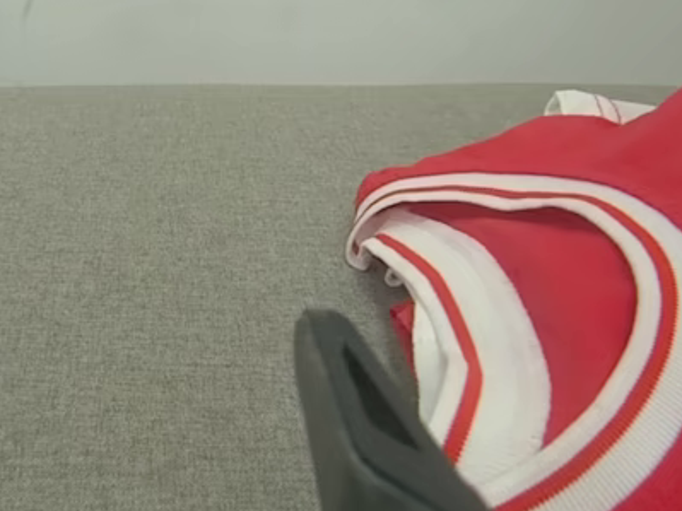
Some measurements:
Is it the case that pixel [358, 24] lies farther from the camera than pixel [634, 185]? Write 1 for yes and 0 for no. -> 1
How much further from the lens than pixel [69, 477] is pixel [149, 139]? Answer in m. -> 0.163 metres
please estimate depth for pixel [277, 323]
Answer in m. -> 0.256 metres
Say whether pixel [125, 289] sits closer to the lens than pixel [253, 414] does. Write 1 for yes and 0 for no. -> 0
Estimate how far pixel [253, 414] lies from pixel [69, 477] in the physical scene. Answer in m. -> 0.052 metres
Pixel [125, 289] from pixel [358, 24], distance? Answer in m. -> 0.342 metres
